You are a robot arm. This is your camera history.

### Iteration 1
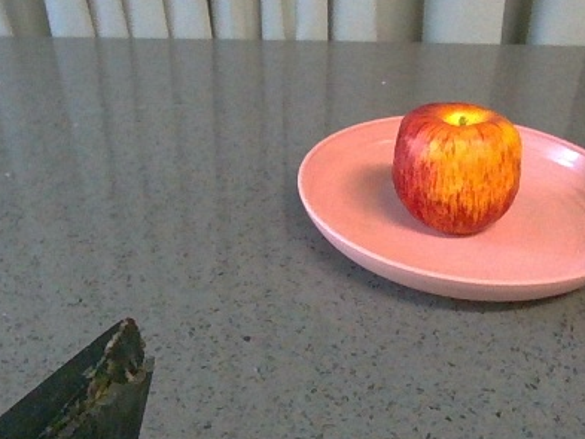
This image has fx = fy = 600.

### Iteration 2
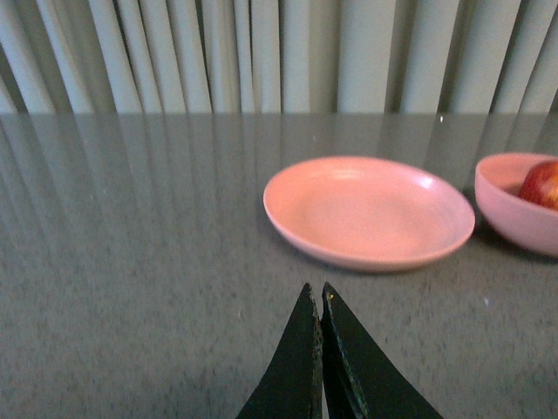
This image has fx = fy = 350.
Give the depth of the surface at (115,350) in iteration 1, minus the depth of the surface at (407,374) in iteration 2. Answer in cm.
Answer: -11.6
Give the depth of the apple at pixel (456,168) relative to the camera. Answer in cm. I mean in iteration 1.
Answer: 29.4
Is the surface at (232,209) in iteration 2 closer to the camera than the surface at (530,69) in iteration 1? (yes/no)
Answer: yes
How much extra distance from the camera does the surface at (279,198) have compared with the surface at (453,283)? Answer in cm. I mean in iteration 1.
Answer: 12.0
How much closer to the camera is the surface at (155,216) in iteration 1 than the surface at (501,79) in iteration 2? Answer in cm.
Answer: 31.2
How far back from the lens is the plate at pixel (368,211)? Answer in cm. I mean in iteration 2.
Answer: 35.6
